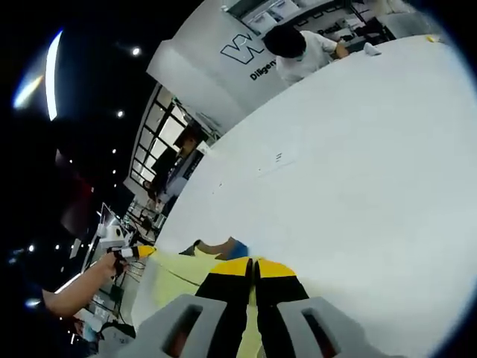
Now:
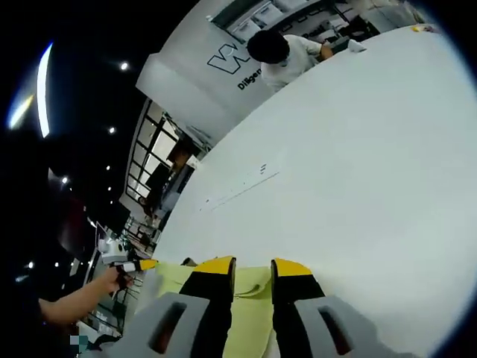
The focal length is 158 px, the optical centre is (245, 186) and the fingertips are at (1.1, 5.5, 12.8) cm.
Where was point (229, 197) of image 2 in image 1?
[240, 183]
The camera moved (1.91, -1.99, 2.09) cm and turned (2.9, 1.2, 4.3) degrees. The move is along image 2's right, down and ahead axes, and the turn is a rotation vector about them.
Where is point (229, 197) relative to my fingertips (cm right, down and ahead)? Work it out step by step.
Same point in image 1: (240, 183)
Lens distortion: small
With the camera's turn undone = (240, 183) rotated by (-2.9, -1.2, -4.3) degrees = (237, 192)
Disparity in x = 237 - 229 = 8 px, too small to triangulate
Depth ≈ 38.8 cm
Right of the camera ≈ -4.1 cm
Down from the camera ≈ 2.6 cm
From the fingertips = (right, down, depth) - fingertips = (-4.1, 2.6, 38.8) - (1.1, 5.5, 12.8) = (-5.2, -2.9, 26.0) cm
Is that point where the fingertips would close? no
